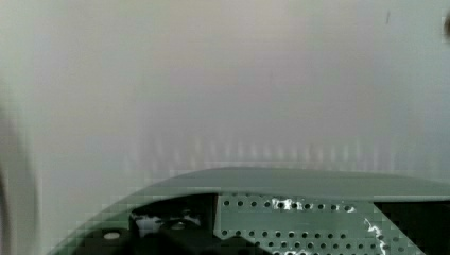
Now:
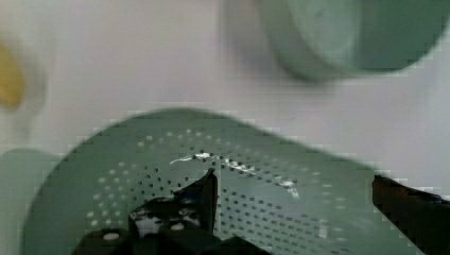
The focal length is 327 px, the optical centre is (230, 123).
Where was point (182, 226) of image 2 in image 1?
on the gripper
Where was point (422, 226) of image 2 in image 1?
on the gripper
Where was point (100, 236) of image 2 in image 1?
on the gripper
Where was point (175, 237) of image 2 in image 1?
on the gripper
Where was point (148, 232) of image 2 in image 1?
on the gripper
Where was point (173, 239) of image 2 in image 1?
on the gripper
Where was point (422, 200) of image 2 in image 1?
on the gripper
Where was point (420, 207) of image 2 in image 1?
on the gripper
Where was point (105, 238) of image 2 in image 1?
on the gripper
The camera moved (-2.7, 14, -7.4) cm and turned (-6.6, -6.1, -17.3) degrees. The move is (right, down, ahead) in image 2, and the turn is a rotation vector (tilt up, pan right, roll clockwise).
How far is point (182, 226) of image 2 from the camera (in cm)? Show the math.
Match in image 1: it moves with the camera, so can't triangulate
Estimated depth ≈ 10.0 cm
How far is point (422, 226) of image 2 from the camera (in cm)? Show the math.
Match in image 1: it moves with the camera, so can't triangulate
Estimated depth ≈ 13.5 cm
